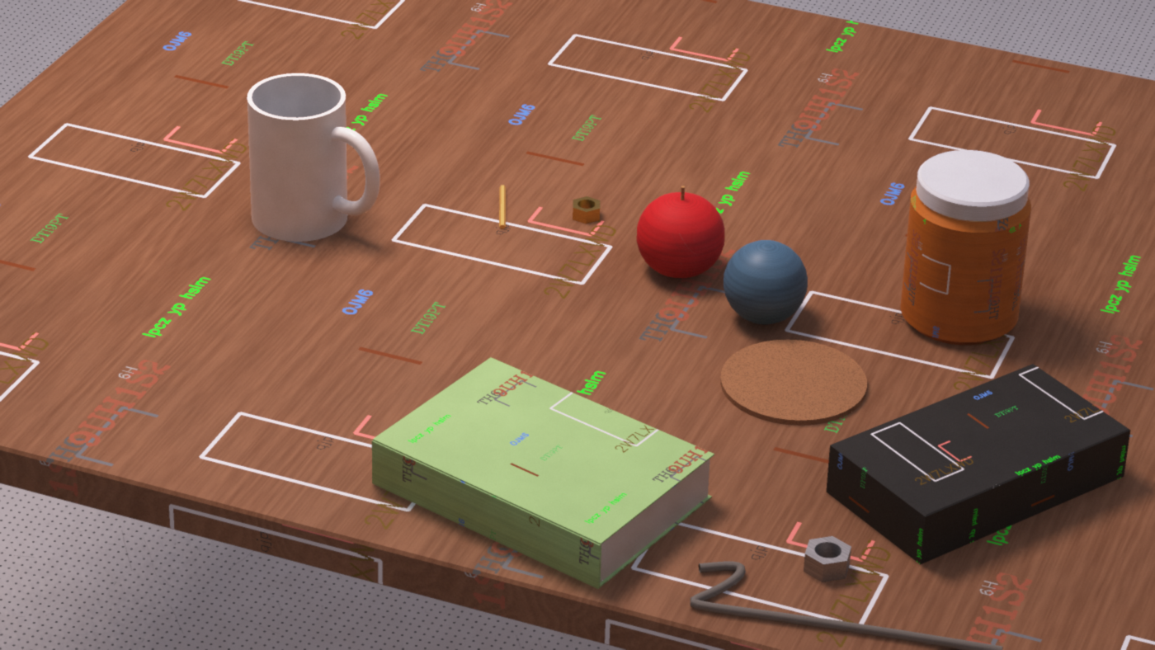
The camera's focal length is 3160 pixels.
**So how far away from us is the jar @ 966,247 in this picture?**
6.8ft

**Now find how far the box @ 977,462 is from the mug @ 304,158.**
1.7ft

**Depth reading at point 130,547?**
9.6ft

**Along the viewing direction, how far away is point 646,207?**
7.1ft

**Where along the depth axis is point 973,418, counting from the camera?**
6.5ft

**Estimate the camera's range to the mug @ 304,158.**
7.1ft

**What depth would a depth sensor at the camera report for the box @ 977,462?**
6.4ft

**Give the depth of the coaster @ 794,382 relative to the camera.**
6.8ft

